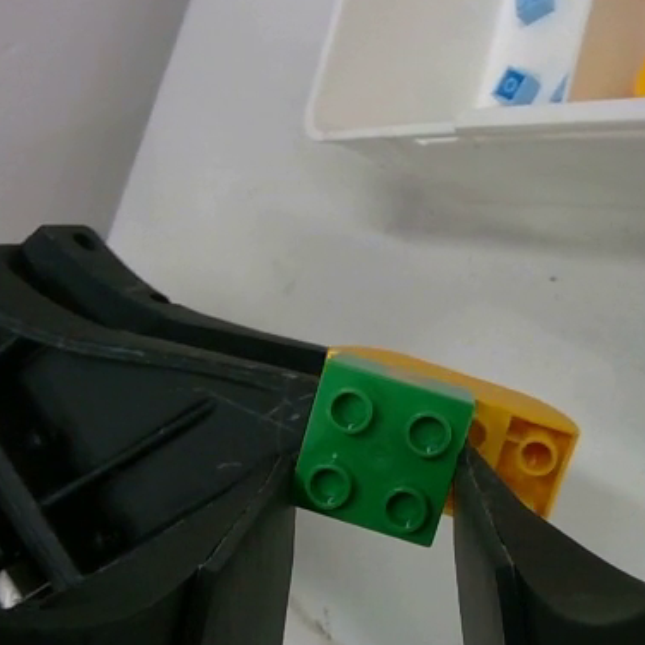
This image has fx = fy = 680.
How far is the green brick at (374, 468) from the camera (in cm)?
13.9
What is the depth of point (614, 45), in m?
0.248
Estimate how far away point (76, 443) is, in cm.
17.3
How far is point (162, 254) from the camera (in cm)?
54.8
